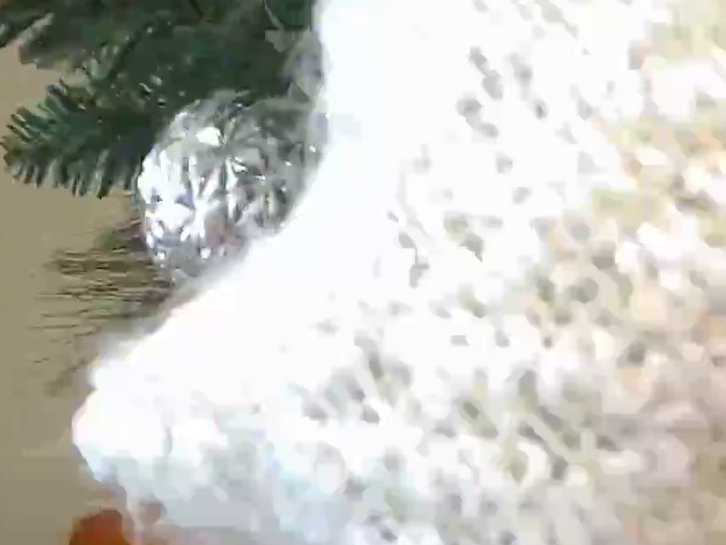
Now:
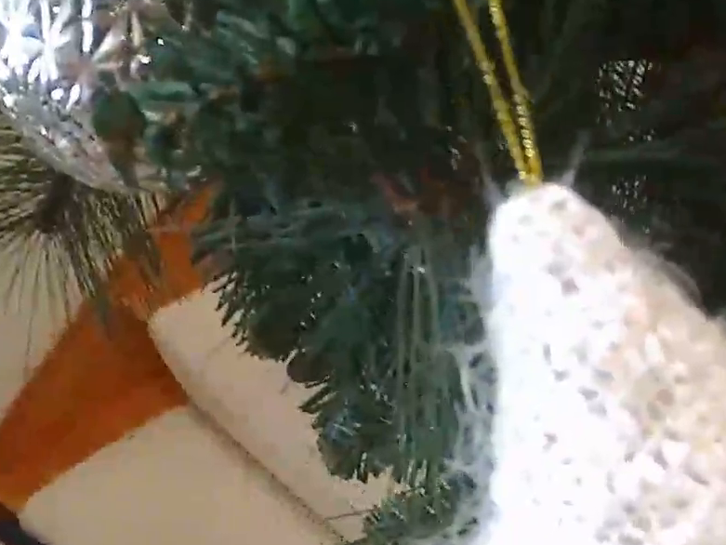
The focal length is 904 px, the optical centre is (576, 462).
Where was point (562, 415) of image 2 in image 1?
moved
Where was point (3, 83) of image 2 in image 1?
[157, 240]
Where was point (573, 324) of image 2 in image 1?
moved
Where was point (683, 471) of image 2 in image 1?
moved
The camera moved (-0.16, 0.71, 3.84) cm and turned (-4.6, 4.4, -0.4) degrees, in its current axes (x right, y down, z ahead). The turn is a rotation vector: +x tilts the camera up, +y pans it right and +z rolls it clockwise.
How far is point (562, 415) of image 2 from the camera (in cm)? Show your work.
Same point in image 1: it moved, so can't triangulate
Depth by eye: about 11.3 cm
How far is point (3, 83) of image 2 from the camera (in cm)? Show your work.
Same point in image 1: (157, 240)
Lens distortion: too large to triangulate
Depth by eye: about 21.1 cm
